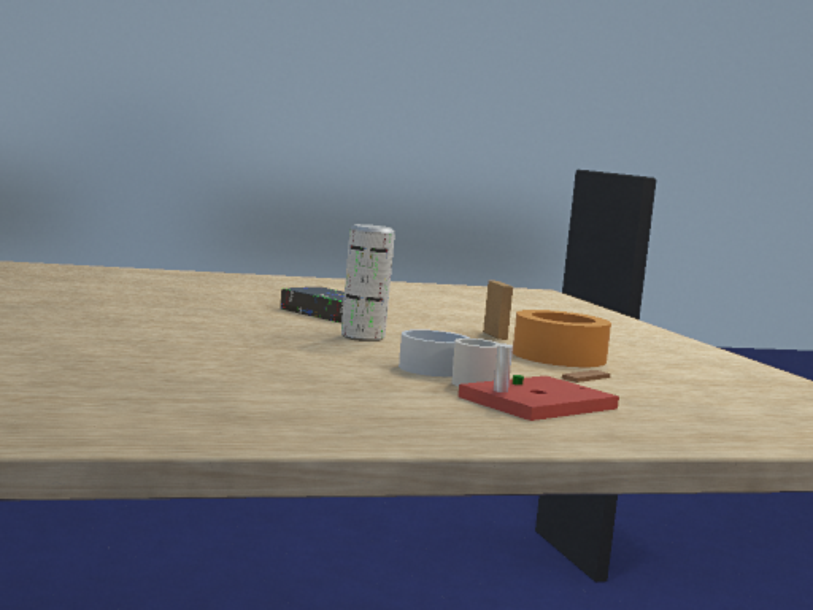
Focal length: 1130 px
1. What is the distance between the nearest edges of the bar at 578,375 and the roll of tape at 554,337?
0.035 metres
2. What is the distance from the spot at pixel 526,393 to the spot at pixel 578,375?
0.168 metres
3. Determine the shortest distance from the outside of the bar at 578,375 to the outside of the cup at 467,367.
0.101 metres
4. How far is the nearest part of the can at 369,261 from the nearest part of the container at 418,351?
0.108 metres
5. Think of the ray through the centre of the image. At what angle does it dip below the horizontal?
8 deg
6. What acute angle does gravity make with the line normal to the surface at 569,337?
90 deg
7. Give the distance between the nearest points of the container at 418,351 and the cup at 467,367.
0.013 metres
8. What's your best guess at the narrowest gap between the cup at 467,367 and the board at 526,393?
0.013 metres
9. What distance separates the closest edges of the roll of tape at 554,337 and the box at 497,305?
0.051 metres
